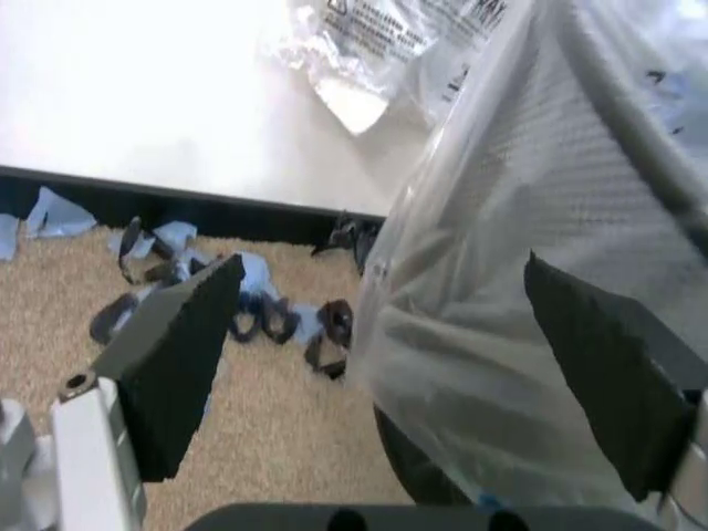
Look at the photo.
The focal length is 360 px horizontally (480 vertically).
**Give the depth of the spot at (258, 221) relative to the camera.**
I'd estimate 19.7 inches.

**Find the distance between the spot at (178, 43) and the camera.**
It's about 14.3 inches away.

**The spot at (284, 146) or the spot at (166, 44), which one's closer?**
The spot at (166, 44), by the look of it.

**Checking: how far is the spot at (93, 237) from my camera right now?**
Roughly 16.5 inches.

